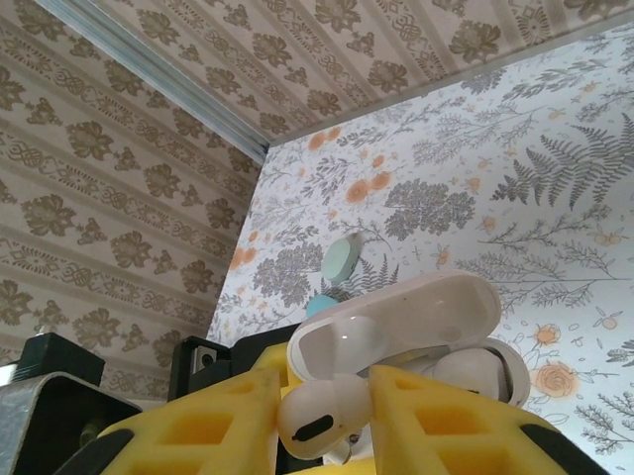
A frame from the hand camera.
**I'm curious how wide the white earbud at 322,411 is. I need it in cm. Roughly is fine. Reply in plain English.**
The white earbud at 322,411 is roughly 2 cm across.

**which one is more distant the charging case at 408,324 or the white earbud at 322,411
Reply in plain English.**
Comparing the charging case at 408,324 with the white earbud at 322,411, the object at greater depth is the charging case.

